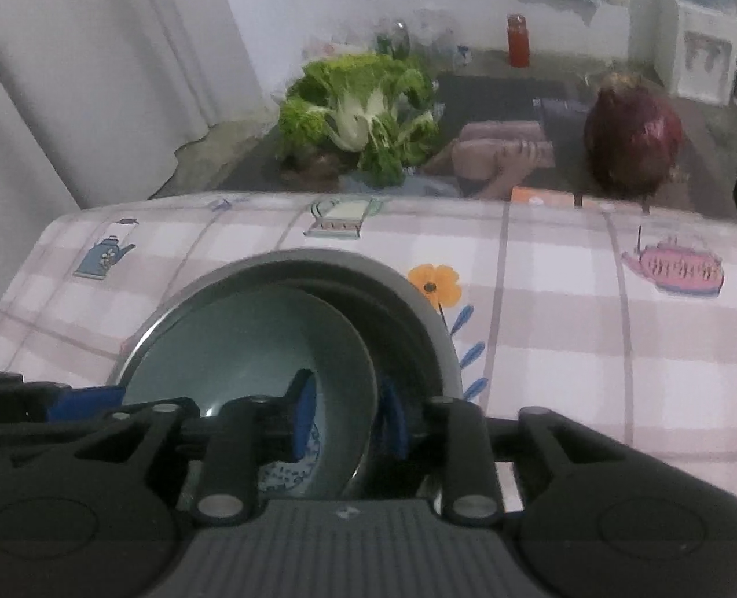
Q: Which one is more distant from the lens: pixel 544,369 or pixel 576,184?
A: pixel 576,184
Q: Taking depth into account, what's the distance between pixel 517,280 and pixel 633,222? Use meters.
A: 0.108m
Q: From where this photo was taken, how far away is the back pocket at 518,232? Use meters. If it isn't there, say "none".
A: none
